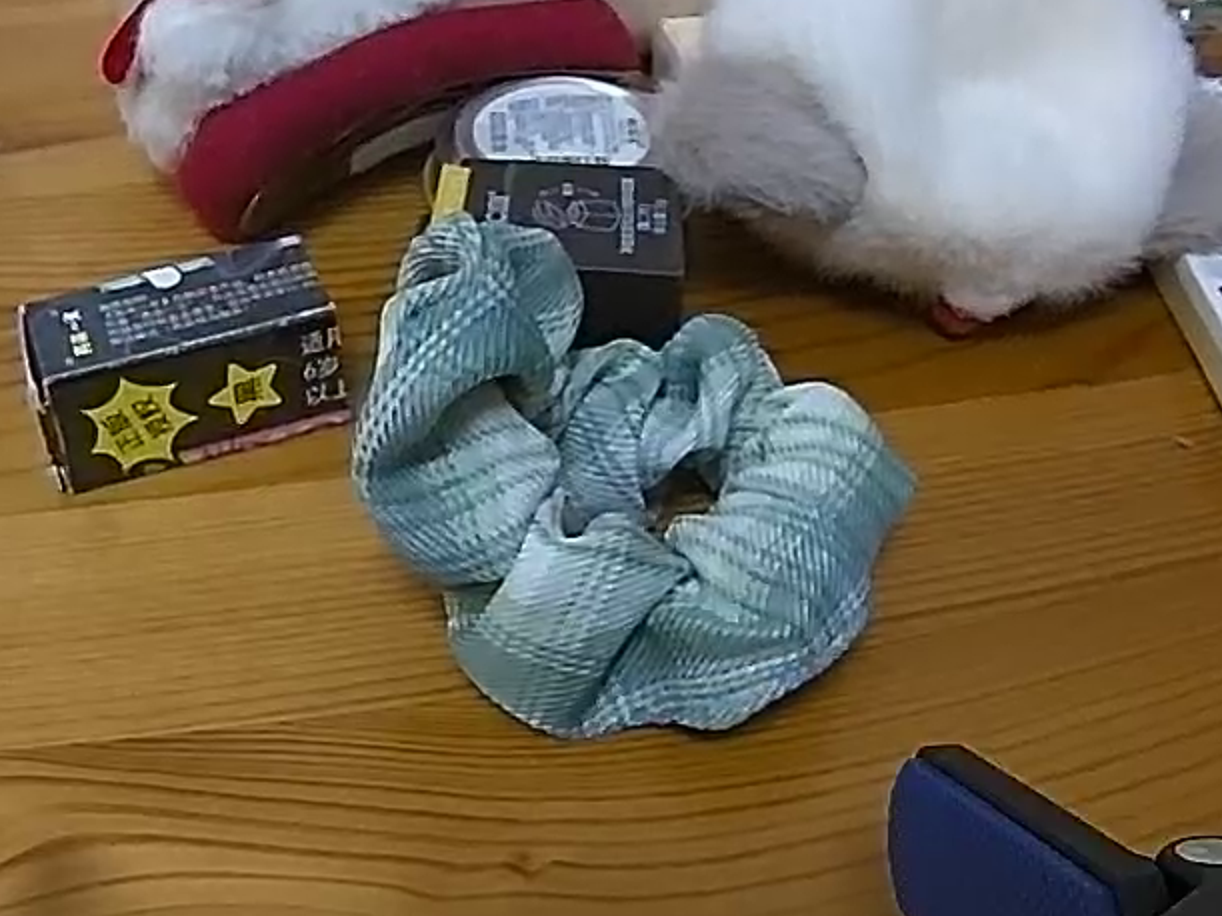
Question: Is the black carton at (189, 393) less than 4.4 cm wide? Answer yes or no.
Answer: yes

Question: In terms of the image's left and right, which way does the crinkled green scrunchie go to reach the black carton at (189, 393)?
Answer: left

